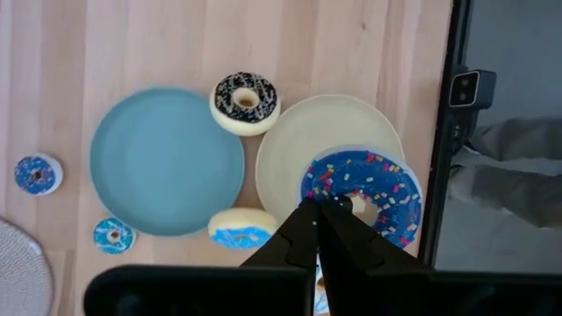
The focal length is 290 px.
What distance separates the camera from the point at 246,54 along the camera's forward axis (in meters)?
0.36

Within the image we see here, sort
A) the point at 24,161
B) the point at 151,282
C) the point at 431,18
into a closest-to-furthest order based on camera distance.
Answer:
the point at 151,282
the point at 24,161
the point at 431,18

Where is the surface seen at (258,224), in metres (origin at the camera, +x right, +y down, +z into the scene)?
(-0.028, 0.071, 0.318)

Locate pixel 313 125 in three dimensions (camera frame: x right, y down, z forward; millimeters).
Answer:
(39, -47, 376)

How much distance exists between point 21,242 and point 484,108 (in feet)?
1.98

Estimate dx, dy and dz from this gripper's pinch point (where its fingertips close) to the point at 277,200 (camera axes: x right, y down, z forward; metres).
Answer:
(-0.019, 0.033, 0.266)

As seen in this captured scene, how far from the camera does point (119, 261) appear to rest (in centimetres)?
36.9

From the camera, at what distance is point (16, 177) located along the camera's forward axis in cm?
33.3

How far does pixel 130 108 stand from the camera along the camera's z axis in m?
0.35

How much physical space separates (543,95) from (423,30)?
1.23 meters

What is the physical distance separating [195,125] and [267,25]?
0.16m

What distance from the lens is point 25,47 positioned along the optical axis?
0.33 m

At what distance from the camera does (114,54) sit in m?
0.34

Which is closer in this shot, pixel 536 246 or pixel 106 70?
pixel 106 70

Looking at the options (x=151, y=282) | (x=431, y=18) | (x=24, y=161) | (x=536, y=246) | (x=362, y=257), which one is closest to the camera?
(x=151, y=282)

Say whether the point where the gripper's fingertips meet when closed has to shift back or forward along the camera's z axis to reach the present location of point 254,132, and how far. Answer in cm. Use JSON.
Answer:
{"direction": "forward", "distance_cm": 21.5}

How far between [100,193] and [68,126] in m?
0.09

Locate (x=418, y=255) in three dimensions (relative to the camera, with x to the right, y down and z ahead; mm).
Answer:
(203, 143, 424)

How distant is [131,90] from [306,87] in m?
0.22

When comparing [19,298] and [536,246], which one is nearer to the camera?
[19,298]

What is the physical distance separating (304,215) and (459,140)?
402mm

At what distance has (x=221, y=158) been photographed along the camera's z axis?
1.211 feet

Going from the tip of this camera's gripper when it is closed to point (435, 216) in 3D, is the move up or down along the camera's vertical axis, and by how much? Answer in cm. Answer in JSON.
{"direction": "down", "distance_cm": 6.2}

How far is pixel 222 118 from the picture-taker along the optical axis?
31.4cm

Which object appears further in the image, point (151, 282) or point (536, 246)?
point (536, 246)

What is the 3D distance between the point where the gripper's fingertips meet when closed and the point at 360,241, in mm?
41

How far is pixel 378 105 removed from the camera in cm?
39.3
